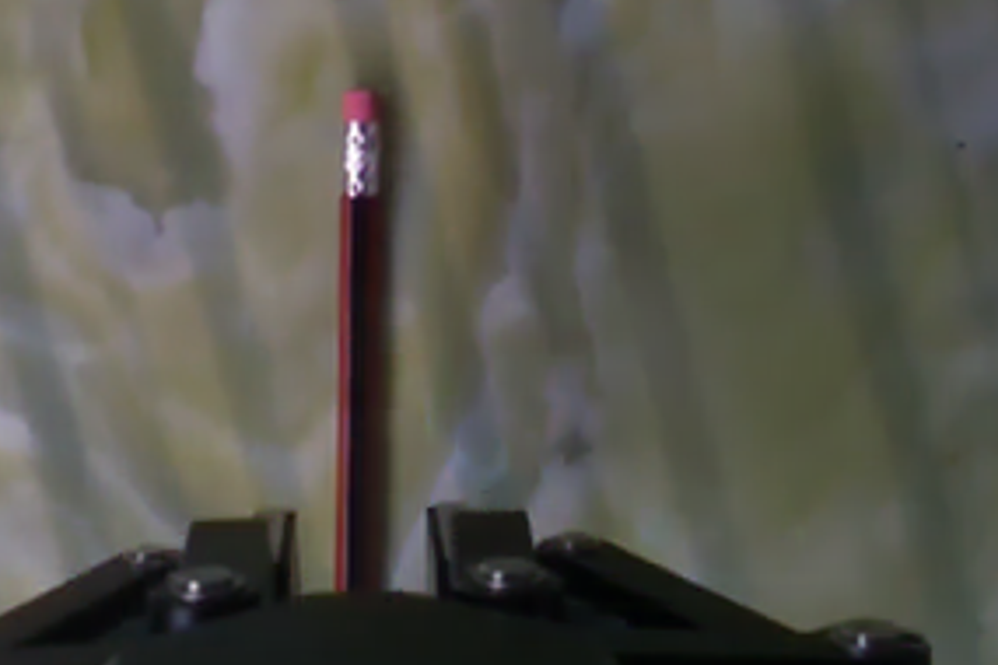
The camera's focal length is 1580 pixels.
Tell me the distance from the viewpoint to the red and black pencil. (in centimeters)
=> 30.2
